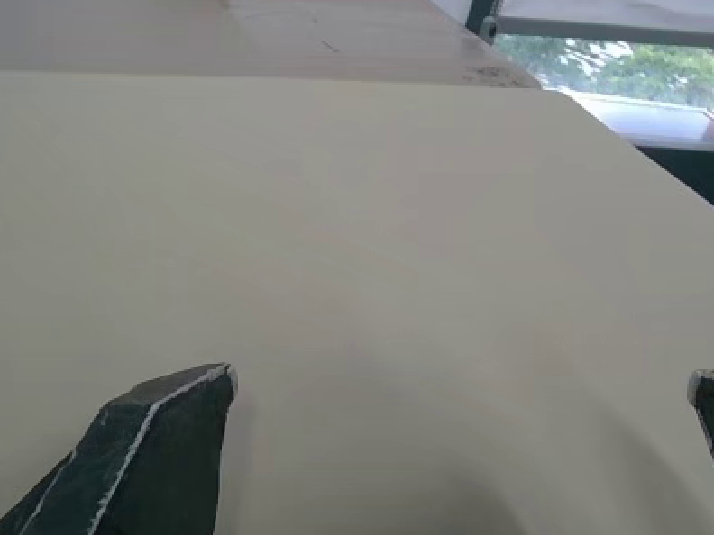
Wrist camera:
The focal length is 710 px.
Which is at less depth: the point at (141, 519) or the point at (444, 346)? The point at (141, 519).
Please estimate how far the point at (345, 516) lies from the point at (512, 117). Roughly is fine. Around 20 centimeters.
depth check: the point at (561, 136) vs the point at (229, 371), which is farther The point at (561, 136).
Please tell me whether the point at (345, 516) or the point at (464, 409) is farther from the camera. The point at (464, 409).
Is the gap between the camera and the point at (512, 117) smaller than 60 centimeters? Yes.
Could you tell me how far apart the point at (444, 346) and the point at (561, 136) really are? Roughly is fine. Around 15 centimeters.
